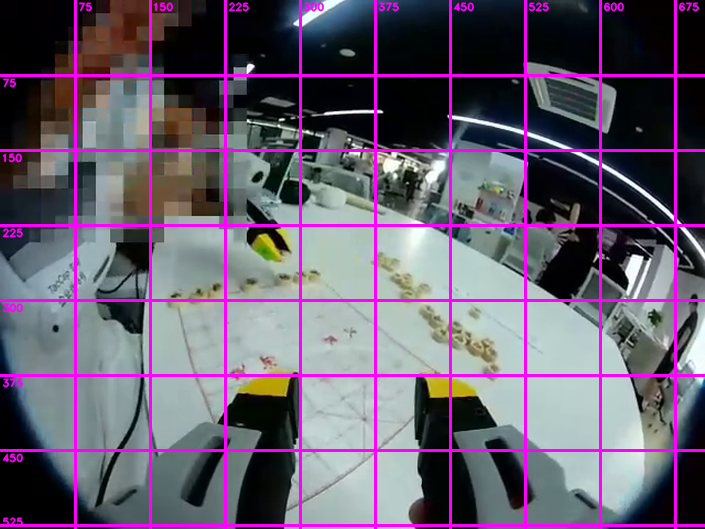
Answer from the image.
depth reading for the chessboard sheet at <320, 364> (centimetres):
24.5
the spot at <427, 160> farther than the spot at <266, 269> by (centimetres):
422.2
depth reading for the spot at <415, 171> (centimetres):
477.8
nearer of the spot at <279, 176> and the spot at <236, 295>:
spot at <236, 295>
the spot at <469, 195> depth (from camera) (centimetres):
419.6
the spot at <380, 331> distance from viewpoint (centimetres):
32.8
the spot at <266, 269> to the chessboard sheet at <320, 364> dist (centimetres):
22.4
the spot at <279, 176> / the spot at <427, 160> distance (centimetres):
472.3
